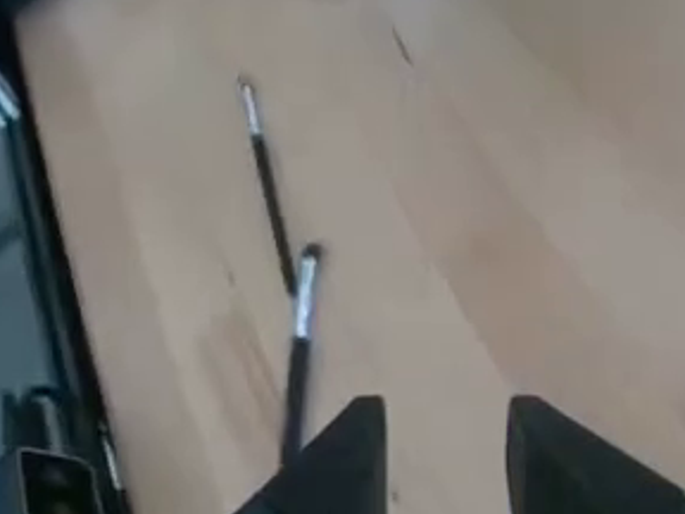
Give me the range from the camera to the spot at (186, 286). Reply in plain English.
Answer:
In camera coordinates, the spot at (186, 286) has a depth of 42.1 centimetres.
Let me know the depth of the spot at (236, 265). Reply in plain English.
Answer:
The range from the camera to the spot at (236, 265) is 40.9 centimetres.
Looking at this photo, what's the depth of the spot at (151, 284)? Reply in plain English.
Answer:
The spot at (151, 284) appears at a camera distance of 43.5 centimetres.
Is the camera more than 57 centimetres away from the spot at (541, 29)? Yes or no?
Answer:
no
